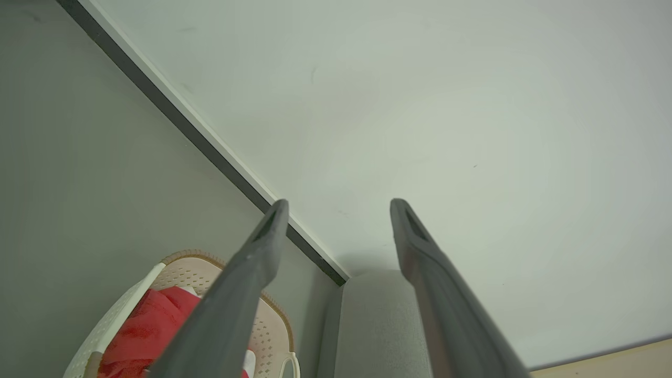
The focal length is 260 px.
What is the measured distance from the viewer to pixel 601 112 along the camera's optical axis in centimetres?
54.8

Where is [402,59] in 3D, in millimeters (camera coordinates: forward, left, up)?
(513, -134, 288)

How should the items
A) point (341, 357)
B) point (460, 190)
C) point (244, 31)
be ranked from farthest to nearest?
1. point (460, 190)
2. point (341, 357)
3. point (244, 31)

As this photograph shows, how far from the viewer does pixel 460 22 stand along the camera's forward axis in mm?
472

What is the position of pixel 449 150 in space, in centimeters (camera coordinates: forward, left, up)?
(65.2, -28.7, 13.0)

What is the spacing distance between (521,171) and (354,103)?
0.500m

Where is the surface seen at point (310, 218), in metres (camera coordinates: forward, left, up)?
(0.797, 0.080, -0.052)

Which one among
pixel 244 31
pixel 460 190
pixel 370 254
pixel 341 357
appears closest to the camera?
pixel 244 31

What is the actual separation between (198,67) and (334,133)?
0.316m

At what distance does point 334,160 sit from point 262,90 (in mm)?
236

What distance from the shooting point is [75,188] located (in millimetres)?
409

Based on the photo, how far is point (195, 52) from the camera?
49.3 cm

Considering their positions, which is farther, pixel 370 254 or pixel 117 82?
pixel 370 254

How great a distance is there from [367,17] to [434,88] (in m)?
0.201

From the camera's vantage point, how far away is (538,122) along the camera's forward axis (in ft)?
1.965

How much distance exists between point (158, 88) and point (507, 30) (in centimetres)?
72.5

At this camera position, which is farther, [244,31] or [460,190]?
[460,190]

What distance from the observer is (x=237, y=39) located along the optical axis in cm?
48.1

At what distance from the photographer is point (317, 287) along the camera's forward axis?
2.785 ft

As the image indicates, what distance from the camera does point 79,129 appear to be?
0.444m

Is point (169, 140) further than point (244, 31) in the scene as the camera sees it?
Yes

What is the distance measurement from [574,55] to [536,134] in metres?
0.180

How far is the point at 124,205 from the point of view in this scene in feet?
1.536
